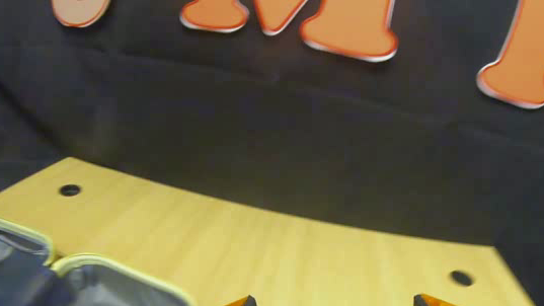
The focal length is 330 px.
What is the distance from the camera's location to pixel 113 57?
521 millimetres

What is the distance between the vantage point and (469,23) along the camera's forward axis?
415 mm

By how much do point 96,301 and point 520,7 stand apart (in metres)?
0.737

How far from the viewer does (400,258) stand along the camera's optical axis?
1.660ft

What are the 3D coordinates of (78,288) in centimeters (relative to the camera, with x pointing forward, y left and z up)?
(29.4, 22.3, -15.8)

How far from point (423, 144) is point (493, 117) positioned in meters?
0.138

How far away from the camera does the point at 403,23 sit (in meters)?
0.441

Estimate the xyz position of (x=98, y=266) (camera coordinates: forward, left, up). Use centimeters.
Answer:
(30.9, 19.6, -13.2)

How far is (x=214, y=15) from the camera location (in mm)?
480

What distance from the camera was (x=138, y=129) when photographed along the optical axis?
575 millimetres

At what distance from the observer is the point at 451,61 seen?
1.481 feet

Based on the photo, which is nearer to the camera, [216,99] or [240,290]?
[240,290]

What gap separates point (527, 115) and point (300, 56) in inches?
15.92

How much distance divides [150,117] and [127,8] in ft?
0.736

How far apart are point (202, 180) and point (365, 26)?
41.2 cm

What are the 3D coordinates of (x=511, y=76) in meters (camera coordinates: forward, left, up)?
(0.425, -0.374, 0.154)

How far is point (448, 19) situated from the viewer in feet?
1.382

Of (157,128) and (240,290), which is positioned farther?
(157,128)

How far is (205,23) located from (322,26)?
0.182m

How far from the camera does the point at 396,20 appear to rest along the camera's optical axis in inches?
17.37
